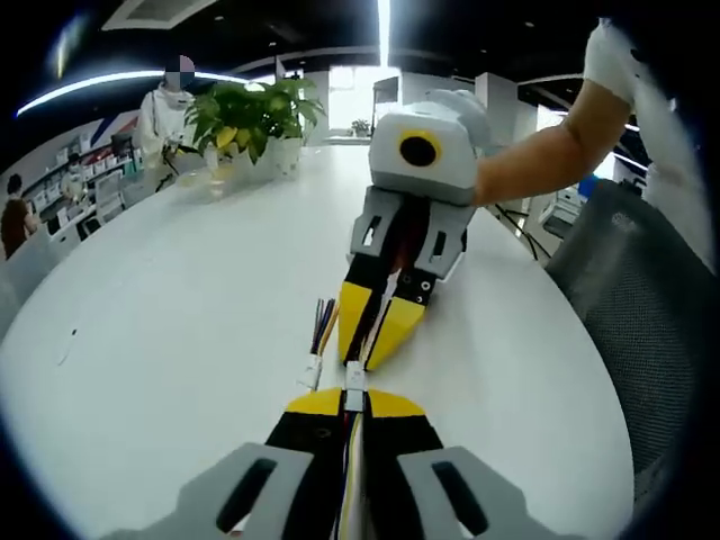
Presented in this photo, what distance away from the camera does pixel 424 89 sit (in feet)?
12.330

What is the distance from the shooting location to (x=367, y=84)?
369.2cm

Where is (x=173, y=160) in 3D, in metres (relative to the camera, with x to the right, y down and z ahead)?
(-0.925, -0.601, 0.816)

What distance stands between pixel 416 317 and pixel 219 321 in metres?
0.156

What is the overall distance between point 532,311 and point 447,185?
155mm

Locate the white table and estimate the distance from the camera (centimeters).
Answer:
[169,338], 15.3 centimeters

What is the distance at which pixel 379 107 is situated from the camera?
2.404 m

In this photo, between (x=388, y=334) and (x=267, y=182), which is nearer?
(x=388, y=334)

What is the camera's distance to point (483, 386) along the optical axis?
131 millimetres

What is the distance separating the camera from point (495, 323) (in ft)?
0.581

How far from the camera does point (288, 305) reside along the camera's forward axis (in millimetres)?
194

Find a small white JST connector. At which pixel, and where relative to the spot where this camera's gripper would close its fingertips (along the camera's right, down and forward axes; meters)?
[354,375], offset (0.001, 0.005, 0.006)

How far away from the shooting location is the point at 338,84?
12.318ft

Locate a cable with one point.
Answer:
(352,473)

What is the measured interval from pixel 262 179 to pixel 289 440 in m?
0.617

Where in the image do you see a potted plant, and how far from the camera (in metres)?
(253,113), 0.416 metres

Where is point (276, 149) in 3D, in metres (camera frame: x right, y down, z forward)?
(-0.203, -0.327, 0.508)

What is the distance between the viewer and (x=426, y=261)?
0.493 feet

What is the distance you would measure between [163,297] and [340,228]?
0.239 meters

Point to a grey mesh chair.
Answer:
[641,326]

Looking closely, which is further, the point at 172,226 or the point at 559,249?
the point at 172,226

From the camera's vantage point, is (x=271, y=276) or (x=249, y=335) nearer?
(x=249, y=335)
